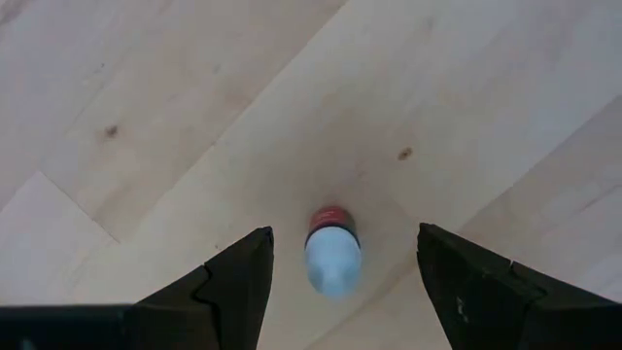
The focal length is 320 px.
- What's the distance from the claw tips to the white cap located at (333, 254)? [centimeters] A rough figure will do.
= 1
